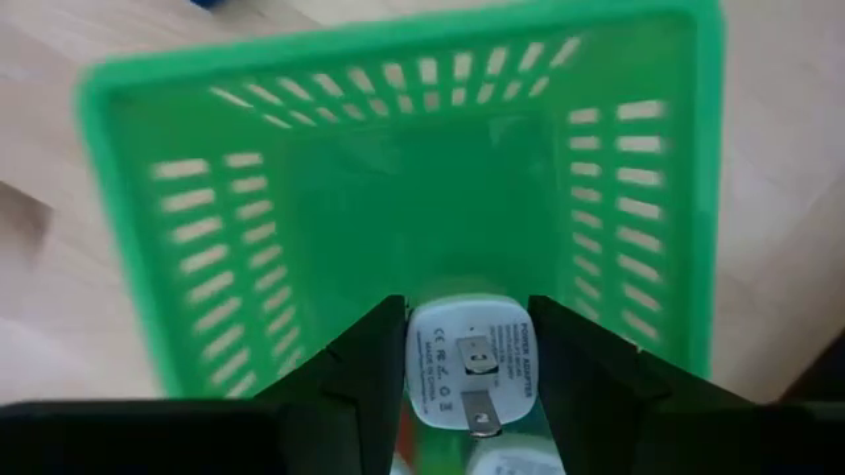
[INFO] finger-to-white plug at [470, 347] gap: 19 mm.
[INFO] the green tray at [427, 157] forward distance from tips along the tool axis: 36 mm.
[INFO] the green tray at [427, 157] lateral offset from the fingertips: Left by 10 mm.
